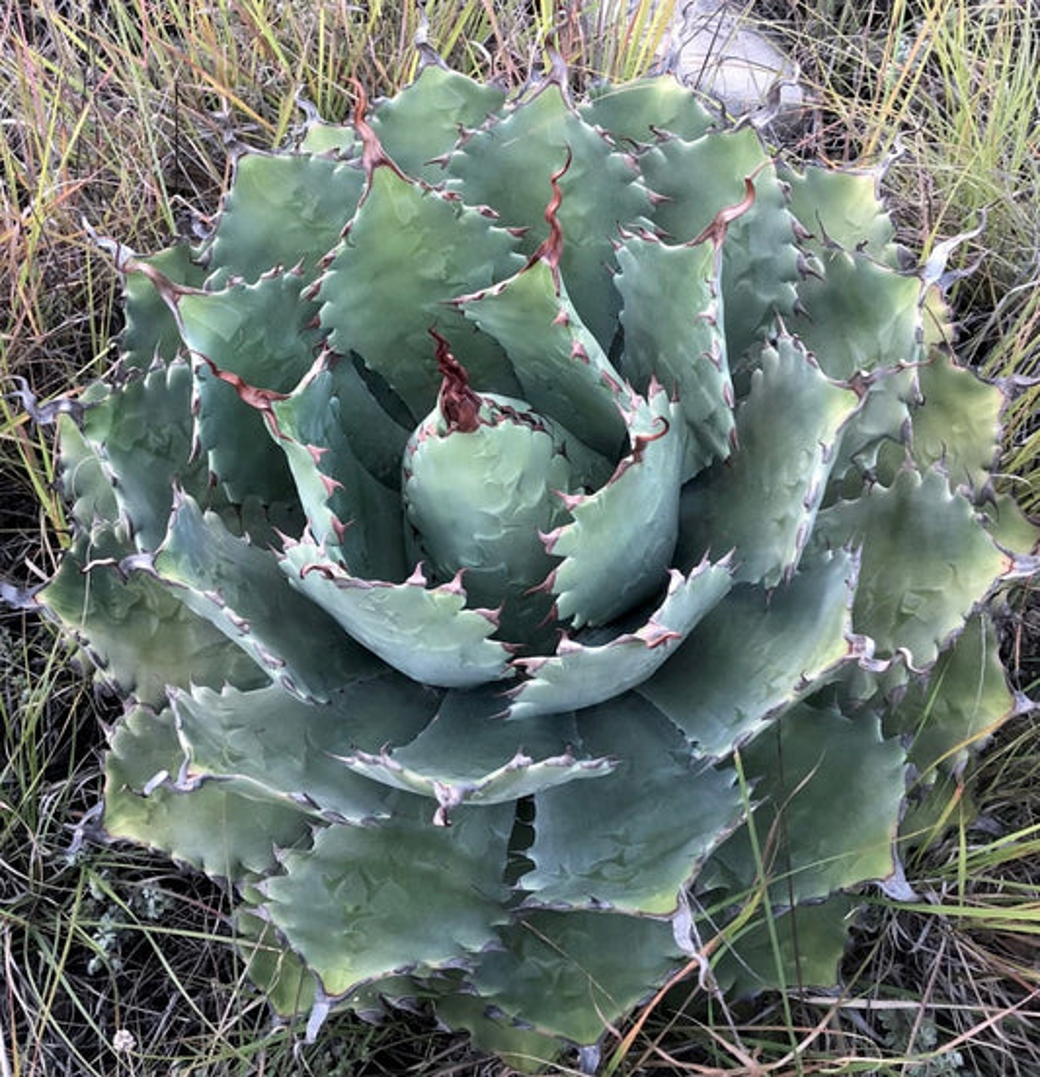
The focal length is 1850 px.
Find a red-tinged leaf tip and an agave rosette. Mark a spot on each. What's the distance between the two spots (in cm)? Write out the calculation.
Red-tinged leaf tip: pixel (455, 391), depth ≈ 79.6 cm
Agave rosette: pixel (531, 557), depth ≈ 86.0 cm
Offset in the image plane ≈ 7.9 cm
Depth offset = 86.0 − 79.6 = 6.4 cm
Straight-line distance = √(offset in the image plane² + depth offset²) = √(7.9² + 6.4²) = 10.2 cm
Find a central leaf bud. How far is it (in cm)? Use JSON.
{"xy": [486, 500], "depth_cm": 83.5}
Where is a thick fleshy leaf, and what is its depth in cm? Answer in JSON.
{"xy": [480, 756], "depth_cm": 85.6}
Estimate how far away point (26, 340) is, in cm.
116.4
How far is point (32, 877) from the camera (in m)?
1.025
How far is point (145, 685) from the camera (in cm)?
94.0
